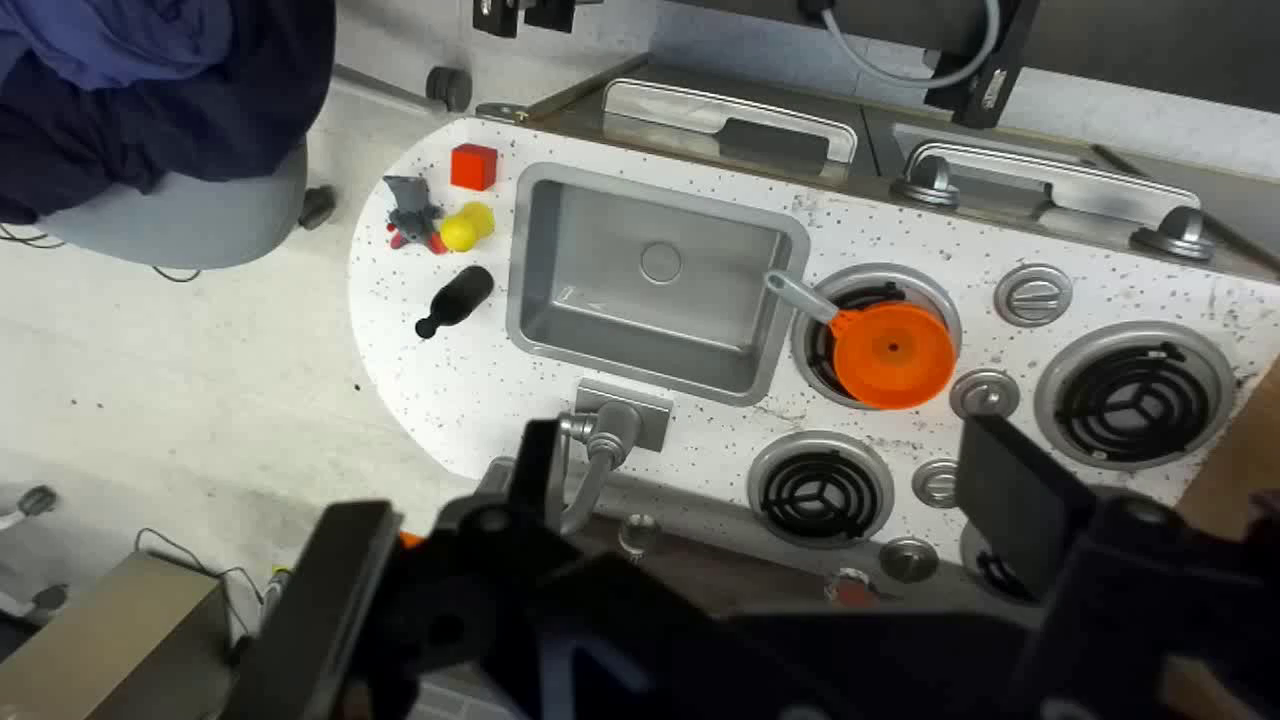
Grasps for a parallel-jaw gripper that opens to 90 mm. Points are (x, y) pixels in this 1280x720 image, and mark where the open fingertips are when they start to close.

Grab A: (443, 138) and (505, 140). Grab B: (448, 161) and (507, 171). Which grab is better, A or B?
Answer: B

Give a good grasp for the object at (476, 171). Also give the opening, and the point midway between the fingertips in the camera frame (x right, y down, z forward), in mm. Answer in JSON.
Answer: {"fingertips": [[442, 157], [511, 160]], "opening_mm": 63, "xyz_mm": [-135, -169, 614]}

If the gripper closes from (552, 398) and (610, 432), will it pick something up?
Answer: No

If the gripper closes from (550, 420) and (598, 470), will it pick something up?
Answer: No

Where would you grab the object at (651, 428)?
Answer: [[568, 477], [615, 509]]

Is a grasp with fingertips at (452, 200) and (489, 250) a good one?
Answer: Yes

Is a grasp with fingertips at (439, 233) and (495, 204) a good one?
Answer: Yes

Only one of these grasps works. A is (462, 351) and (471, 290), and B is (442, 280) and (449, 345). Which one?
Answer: B

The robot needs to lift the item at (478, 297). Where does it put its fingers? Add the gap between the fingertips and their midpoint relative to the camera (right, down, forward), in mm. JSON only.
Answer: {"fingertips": [[428, 293], [463, 330]], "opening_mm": 41, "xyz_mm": [-159, -40, 607]}

